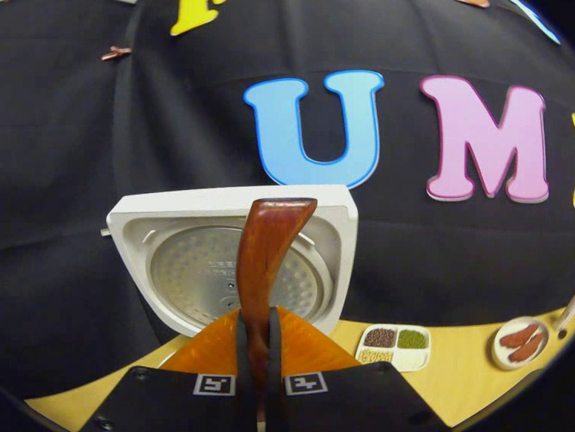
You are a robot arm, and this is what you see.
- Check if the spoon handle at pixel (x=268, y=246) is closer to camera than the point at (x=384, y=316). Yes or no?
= Yes.
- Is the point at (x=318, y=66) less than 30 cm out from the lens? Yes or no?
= No.
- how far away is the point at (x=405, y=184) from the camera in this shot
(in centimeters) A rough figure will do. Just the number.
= 49
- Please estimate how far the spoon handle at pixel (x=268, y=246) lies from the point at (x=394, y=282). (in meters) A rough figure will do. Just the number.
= 0.58
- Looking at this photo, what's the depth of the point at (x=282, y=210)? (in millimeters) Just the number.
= 97
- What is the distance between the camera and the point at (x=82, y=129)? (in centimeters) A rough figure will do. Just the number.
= 56
